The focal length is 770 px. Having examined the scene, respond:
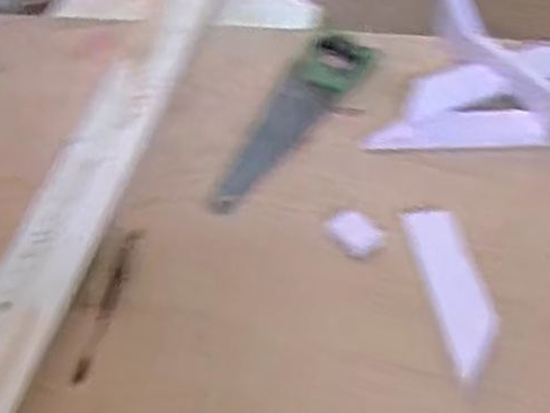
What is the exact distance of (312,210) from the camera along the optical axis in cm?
103.4

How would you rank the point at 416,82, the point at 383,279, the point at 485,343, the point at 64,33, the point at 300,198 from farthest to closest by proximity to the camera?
the point at 64,33, the point at 416,82, the point at 300,198, the point at 383,279, the point at 485,343

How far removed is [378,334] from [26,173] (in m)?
0.74

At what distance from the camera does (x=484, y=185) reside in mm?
1044

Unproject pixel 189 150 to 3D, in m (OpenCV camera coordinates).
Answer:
(-0.124, -0.082, 1.130)

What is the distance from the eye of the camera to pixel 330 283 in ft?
3.13

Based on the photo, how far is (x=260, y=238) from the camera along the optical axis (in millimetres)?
1012

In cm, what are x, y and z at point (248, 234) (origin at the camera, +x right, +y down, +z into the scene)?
(-3.5, 3.6, 101.6)

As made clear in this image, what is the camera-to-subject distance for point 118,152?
112.5cm

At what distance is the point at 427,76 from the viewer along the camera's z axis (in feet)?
4.06

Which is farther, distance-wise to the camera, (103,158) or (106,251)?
(103,158)

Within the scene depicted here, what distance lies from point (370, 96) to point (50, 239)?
1.738 ft

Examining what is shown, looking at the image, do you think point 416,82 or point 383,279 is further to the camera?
point 416,82

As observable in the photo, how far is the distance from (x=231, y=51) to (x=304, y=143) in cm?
27.1

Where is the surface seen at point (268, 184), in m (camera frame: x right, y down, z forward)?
(-0.009, -0.031, 1.080)

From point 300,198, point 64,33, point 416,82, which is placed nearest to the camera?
point 300,198

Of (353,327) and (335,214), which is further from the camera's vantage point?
(335,214)

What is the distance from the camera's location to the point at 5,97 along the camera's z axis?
1327 millimetres

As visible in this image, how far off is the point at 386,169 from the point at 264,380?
0.37 meters

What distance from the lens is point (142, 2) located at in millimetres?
1662

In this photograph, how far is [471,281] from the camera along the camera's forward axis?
3.019 ft

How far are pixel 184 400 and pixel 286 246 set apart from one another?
0.25m

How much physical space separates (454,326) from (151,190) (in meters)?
0.45
